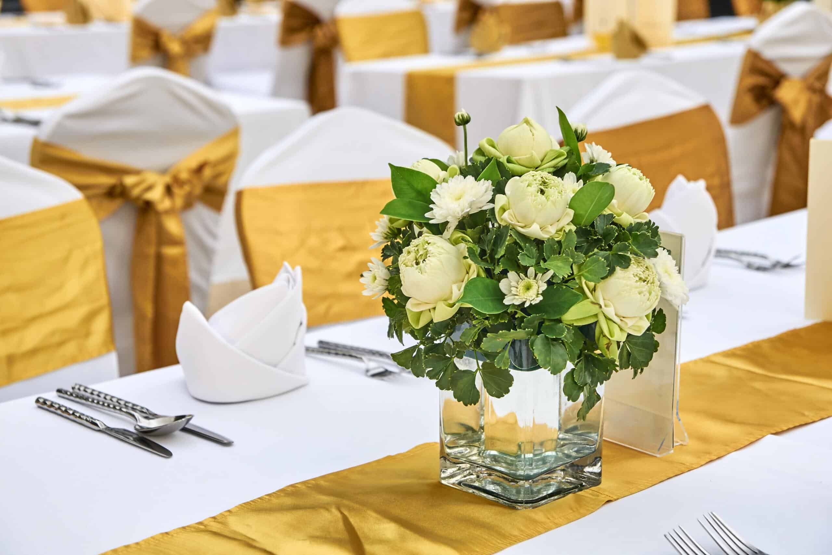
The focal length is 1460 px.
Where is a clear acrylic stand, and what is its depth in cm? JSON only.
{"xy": [652, 388], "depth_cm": 131.0}
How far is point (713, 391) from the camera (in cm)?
142.9
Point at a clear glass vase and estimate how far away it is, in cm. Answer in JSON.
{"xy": [521, 439], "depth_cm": 122.4}
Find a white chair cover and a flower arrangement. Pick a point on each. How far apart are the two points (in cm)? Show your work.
White chair cover: pixel (150, 145), depth ≈ 226.6 cm
Flower arrangement: pixel (523, 264), depth ≈ 117.0 cm
Difference across the image ≈ 53.4 cm
Depth difference = 226.6 - 117.0 = 109.6 cm
Total distance = √(difference across the image² + depth difference²) = √(53.4² + 109.6²) = 121.9 cm
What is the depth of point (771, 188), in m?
3.155
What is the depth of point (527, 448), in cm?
122.6
